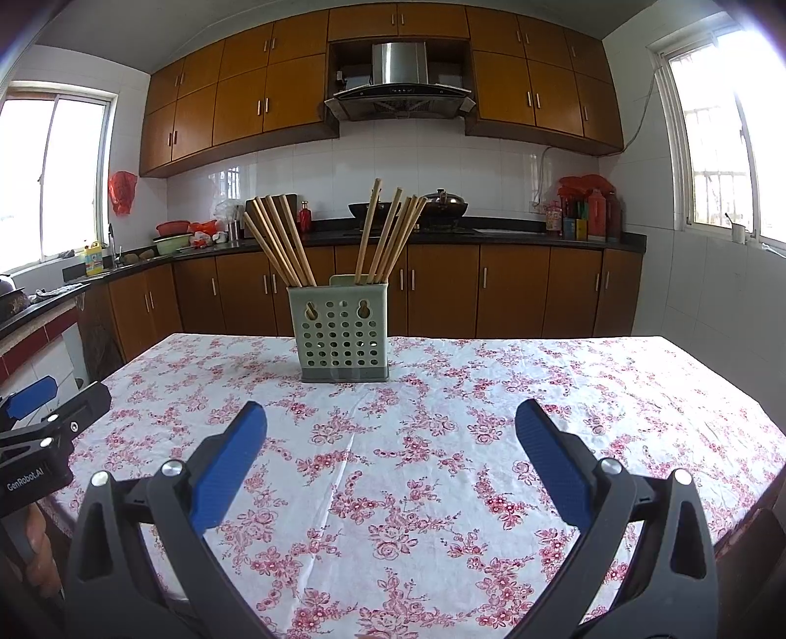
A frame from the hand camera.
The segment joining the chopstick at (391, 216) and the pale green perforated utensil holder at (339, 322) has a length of 15 cm.
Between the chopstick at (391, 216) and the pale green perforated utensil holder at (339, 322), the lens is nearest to the chopstick.
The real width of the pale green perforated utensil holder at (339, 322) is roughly 12 cm.
